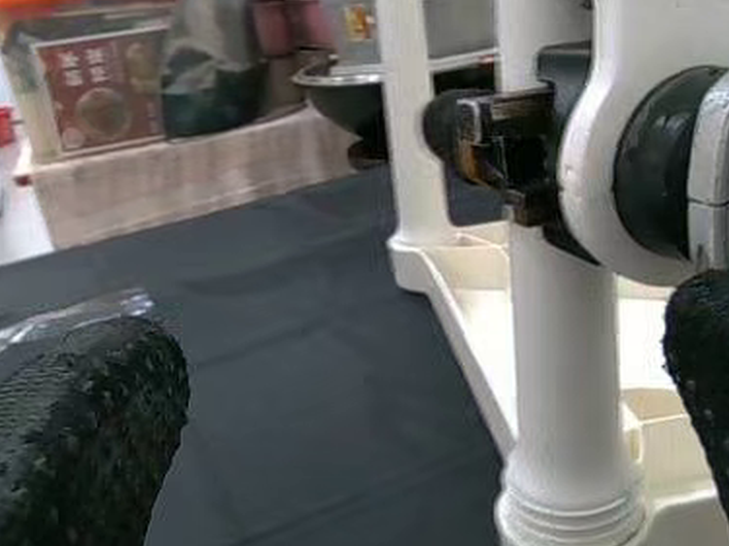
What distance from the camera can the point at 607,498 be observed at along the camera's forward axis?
0.269 metres

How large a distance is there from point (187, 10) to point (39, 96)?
0.869ft

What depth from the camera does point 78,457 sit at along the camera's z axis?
72 millimetres

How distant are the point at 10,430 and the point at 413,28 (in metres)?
0.480

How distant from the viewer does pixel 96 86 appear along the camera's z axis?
1.249 m

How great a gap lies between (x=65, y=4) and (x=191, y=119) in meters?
0.249

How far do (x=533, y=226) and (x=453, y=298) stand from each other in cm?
30.2

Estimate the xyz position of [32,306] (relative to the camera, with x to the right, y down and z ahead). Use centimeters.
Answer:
(-27.9, 2.7, 67.0)

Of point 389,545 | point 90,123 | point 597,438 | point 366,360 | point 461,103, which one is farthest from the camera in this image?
point 90,123

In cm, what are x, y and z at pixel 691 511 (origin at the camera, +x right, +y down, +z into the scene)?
(11.7, 8.5, 28.1)

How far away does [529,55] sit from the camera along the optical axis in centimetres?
22.4

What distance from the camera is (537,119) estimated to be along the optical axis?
214mm

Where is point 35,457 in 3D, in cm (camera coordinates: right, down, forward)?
(-2.8, 1.6, 6.8)

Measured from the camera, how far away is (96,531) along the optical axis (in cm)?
7.4

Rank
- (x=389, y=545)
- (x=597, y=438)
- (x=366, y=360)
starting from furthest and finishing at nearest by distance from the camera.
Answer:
(x=366, y=360) > (x=389, y=545) > (x=597, y=438)

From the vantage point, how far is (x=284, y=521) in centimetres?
36.9

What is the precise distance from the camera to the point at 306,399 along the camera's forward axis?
1.536 ft

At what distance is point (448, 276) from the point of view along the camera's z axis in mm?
537

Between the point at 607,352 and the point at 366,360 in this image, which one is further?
the point at 366,360

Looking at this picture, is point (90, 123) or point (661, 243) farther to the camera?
point (90, 123)

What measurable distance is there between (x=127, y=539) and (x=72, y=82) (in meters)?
1.270

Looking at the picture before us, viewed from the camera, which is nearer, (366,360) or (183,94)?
(366,360)

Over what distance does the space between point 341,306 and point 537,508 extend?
0.320 meters
